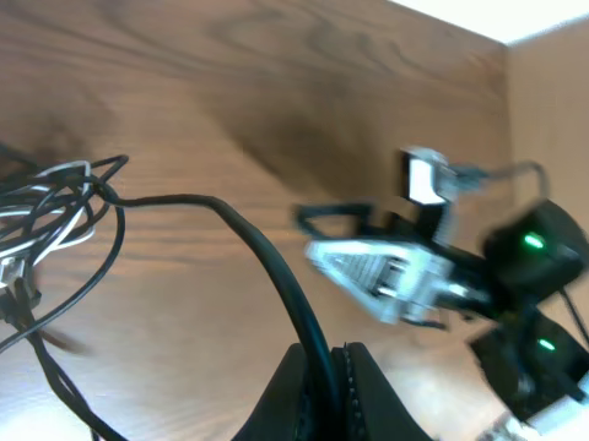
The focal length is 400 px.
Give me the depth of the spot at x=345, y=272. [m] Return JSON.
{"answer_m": 0.290}
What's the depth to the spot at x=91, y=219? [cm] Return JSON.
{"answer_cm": 35.6}
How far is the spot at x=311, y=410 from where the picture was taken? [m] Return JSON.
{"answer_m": 0.075}
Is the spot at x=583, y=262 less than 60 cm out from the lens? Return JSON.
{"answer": true}
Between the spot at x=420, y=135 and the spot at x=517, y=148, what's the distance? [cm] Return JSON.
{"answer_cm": 32.9}
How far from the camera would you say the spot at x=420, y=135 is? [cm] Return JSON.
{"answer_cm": 65.3}
